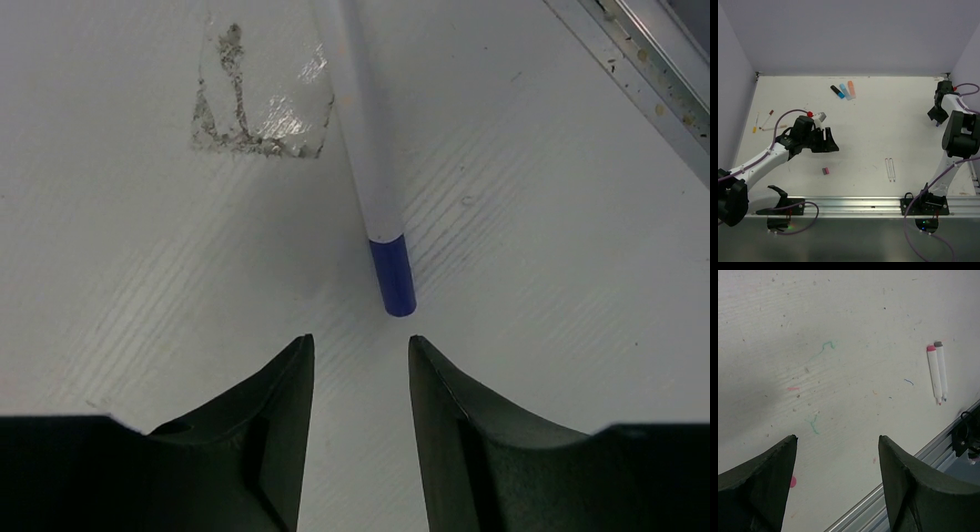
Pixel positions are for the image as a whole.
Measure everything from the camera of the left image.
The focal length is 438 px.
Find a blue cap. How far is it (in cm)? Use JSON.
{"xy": [393, 275], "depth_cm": 15.9}
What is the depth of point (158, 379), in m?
0.176
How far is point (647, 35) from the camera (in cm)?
15.3
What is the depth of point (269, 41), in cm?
14.1
